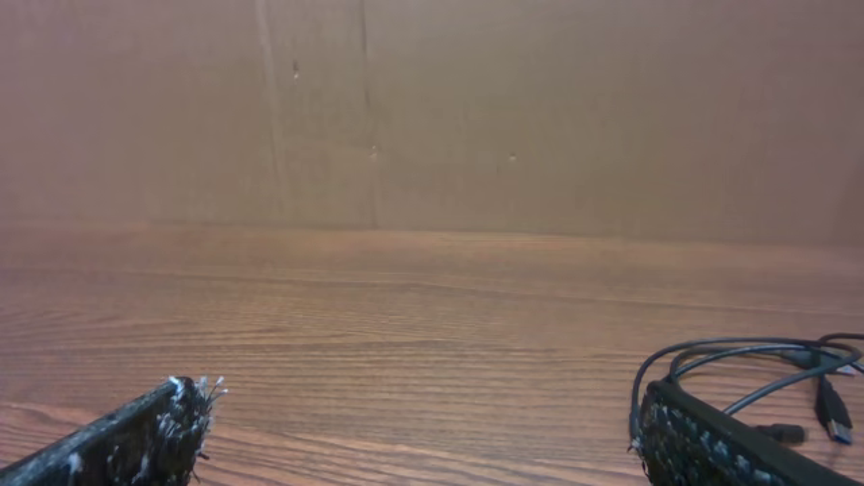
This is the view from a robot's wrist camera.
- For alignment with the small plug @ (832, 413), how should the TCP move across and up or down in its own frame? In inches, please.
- Right: 11.4 inches and down: 6.8 inches.
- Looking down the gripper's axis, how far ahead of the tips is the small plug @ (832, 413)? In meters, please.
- About 0.164 meters.
